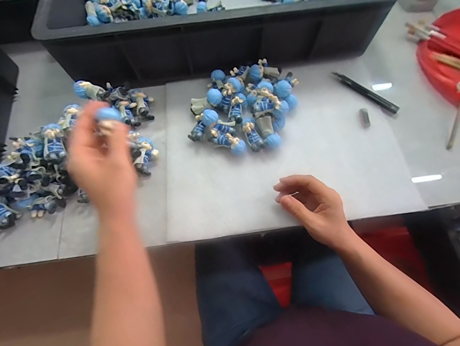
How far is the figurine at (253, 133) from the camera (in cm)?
38.0
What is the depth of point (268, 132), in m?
0.371
